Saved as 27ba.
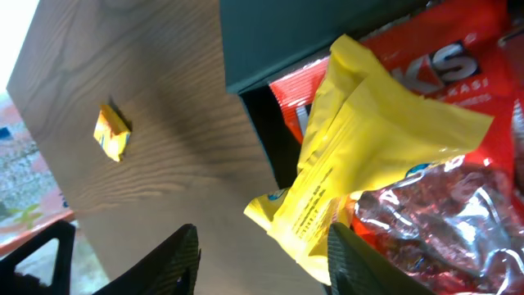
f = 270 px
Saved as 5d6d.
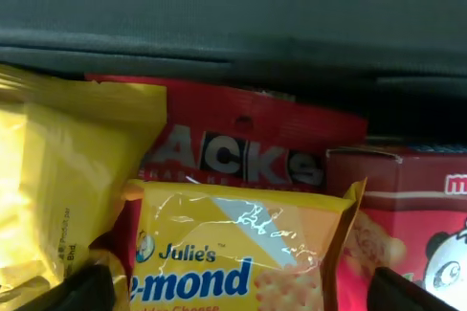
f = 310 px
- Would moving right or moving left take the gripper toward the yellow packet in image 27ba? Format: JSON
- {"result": "right"}
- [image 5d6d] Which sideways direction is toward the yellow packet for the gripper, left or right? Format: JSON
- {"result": "left"}
